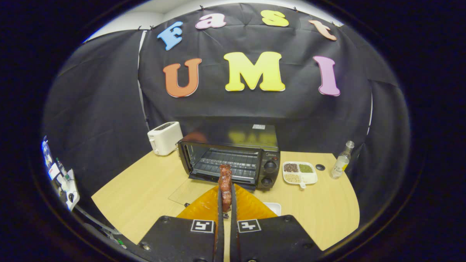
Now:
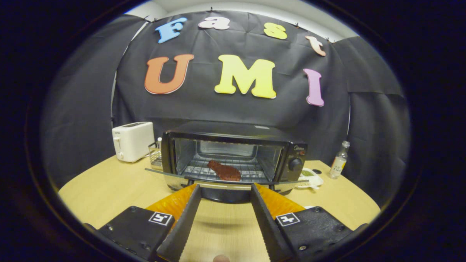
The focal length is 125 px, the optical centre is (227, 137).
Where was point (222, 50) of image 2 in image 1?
[226, 48]
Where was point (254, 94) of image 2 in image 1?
[262, 88]
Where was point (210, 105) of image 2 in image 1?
[224, 102]
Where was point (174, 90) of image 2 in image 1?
[192, 92]
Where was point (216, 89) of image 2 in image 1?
[227, 88]
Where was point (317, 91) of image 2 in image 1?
[330, 79]
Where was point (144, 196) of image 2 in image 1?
[172, 180]
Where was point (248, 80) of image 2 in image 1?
[255, 75]
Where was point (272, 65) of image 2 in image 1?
[279, 56]
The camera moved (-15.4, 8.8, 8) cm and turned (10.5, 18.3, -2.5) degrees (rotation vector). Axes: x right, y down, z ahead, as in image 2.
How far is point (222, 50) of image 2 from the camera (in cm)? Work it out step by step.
In image 1: (226, 48)
Lens distortion: too large to triangulate
Depth ≈ 59.2 cm
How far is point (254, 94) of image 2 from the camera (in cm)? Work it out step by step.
In image 1: (262, 88)
Lens distortion: too large to triangulate
Depth ≈ 64.7 cm
